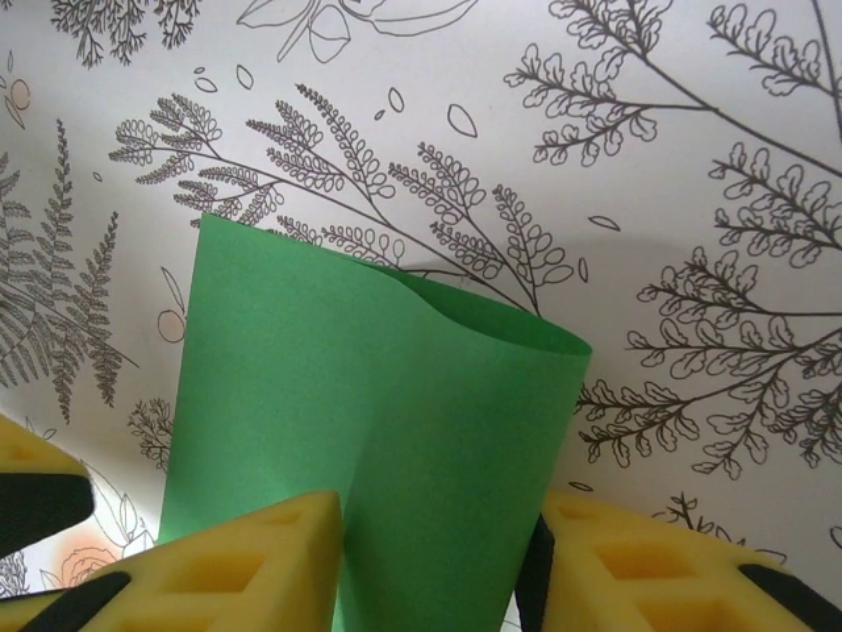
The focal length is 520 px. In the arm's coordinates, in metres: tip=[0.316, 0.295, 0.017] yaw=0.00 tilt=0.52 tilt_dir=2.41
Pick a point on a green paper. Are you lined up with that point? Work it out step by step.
Green paper: pixel (392, 389)
Spot straight below the gripper: (431, 511)
Gap right in the picture ≈ -0.005 m
Gap up in the picture ≈ 0.023 m
Picture right, in the arm's axes = (cos(yaw), sin(yaw)) = (cos(0.00), sin(0.00)) = (1.000, 0.000)
Picture up, in the arm's axes = (-sin(yaw), cos(yaw)) = (0.000, 1.000)
Move = gap right × picture right + gap up × picture up = -0.005 × (1.000, 0.000) + 0.023 × (0.000, 1.000) = (-0.005, 0.023) m
Target = tip + move = (0.316, 0.295) + (-0.005, 0.023) = (0.311, 0.318) m
Length of the move = √((-0.005)² + 0.023²) = 0.024 m
Lined up (within 0.02 m)? 0.024 ≥ 0.02, so no
